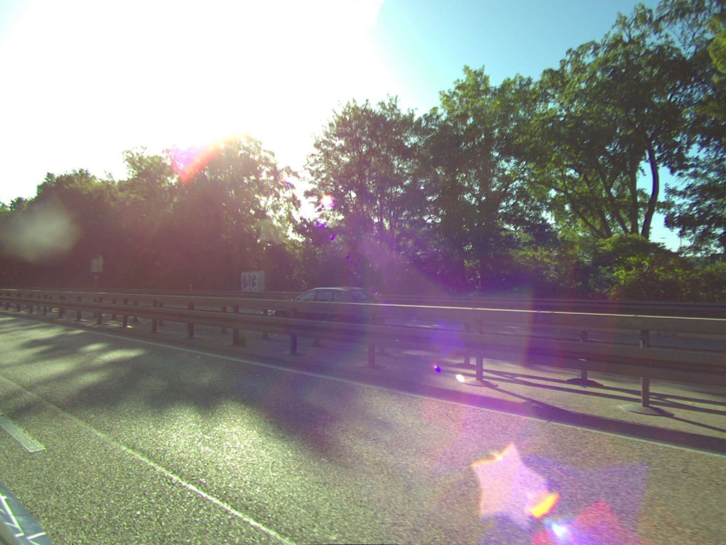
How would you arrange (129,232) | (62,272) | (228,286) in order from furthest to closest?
(62,272) → (129,232) → (228,286)

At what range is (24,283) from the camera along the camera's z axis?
69454mm

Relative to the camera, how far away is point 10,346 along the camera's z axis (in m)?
10.3

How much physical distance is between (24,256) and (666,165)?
74.2 metres

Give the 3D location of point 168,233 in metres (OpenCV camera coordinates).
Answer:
(-16.74, -3.25, 38.77)

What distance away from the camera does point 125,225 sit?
4827 cm

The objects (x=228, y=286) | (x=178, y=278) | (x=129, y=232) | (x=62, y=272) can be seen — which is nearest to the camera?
(x=228, y=286)

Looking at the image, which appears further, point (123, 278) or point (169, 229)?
point (123, 278)

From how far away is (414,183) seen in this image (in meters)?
29.1

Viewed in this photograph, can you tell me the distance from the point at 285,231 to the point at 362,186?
13.2m

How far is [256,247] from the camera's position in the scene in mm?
40249

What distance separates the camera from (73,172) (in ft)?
202

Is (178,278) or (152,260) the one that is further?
(152,260)

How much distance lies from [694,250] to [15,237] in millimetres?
74808

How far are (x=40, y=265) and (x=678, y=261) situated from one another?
73129mm

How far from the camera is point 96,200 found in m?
49.5

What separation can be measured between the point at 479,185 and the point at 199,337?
14878 mm

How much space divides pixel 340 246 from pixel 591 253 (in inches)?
539

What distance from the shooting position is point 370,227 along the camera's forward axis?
26.5 m

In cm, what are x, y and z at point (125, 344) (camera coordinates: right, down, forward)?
(-559, 164, 1062)

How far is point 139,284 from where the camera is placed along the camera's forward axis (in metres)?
49.9

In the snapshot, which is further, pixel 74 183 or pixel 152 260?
pixel 74 183

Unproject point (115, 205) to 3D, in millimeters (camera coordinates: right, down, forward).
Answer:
(-29812, -7763, 54115)
